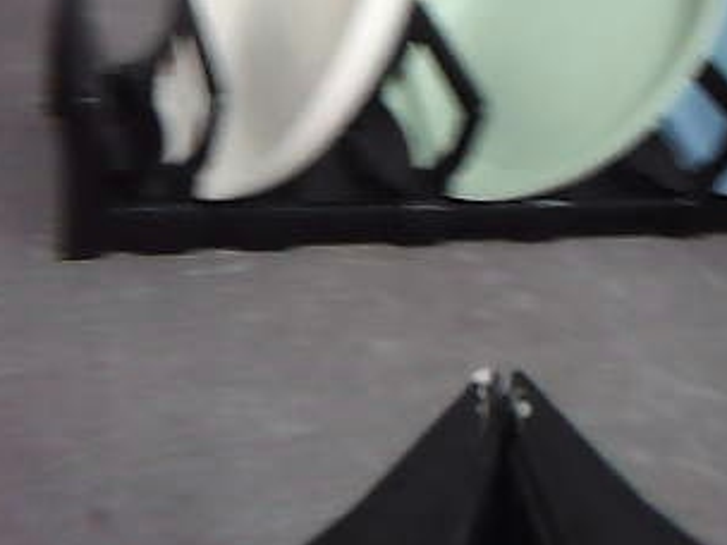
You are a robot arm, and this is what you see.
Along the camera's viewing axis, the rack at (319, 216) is 49cm out.
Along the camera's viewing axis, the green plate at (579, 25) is 54cm out.
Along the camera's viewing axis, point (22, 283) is 44cm out.
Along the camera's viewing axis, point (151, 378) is 42cm out.
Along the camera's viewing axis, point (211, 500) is 38cm out.
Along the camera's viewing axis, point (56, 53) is 50cm out.
